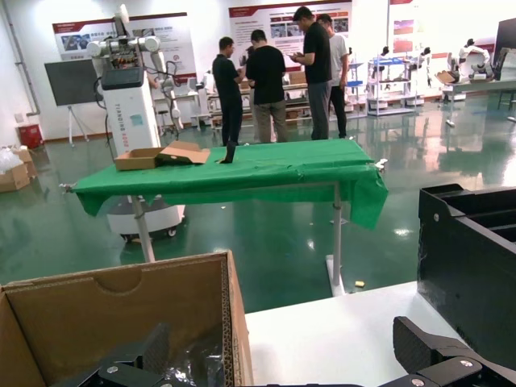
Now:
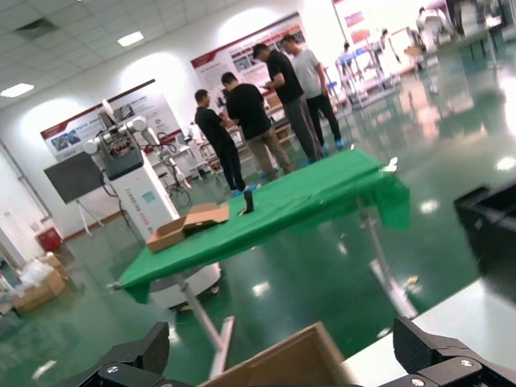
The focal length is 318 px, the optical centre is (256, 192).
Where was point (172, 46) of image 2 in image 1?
out of view
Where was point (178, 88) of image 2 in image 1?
[207, 31]
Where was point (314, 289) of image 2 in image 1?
[266, 262]
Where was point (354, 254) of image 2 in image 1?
[315, 244]
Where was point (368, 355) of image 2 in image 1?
[278, 314]
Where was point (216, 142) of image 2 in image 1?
[224, 95]
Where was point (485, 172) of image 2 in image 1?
hidden
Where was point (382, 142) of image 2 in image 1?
[383, 155]
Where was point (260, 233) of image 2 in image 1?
[228, 183]
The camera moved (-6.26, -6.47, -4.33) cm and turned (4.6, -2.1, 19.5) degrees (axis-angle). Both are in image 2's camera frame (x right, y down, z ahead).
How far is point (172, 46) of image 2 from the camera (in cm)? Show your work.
In image 1: out of view, so can't triangulate
Depth by eye ≈ 669.5 cm
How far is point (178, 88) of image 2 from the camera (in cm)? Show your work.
In image 1: (207, 31)
Lens distortion: small
Without the rotation = (207, 31) rotated by (-4.6, 2.1, -19.5) degrees = (176, 85)
Parallax in y = 85 − 88 = -3 px, too small to triangulate
Depth by eye ≈ 692.0 cm
